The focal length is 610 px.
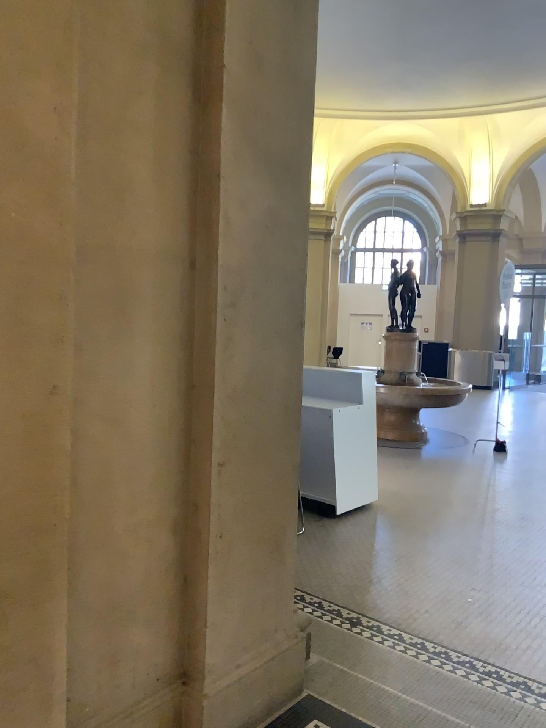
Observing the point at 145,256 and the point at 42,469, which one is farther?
the point at 145,256

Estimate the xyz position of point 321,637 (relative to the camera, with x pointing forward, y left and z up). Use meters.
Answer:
(3.01, -0.25, -1.40)

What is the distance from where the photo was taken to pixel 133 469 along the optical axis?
2002mm

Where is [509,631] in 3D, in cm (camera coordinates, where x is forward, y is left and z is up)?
(315, -123, -143)

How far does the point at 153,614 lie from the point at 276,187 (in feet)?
5.29

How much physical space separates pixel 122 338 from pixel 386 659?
201cm

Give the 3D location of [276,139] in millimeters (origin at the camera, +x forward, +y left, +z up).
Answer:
(2297, -15, 822)

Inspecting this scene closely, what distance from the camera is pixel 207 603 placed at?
87.8 inches

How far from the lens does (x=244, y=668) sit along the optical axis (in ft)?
7.62

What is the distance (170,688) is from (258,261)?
1.58 meters

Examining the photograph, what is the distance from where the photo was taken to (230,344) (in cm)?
220

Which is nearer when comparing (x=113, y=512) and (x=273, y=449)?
(x=113, y=512)

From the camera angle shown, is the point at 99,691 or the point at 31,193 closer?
the point at 31,193

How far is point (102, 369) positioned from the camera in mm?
1891

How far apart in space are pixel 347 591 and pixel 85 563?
6.84 feet

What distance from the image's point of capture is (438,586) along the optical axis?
3664 millimetres

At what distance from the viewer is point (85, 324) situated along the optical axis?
1828 millimetres

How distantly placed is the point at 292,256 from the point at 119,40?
3.18 feet

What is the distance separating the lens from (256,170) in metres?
2.24

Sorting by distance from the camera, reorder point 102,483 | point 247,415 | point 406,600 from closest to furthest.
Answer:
point 102,483 < point 247,415 < point 406,600

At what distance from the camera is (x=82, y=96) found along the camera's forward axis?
1759 millimetres

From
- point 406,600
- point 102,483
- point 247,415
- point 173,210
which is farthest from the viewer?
point 406,600

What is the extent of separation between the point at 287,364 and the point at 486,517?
326cm
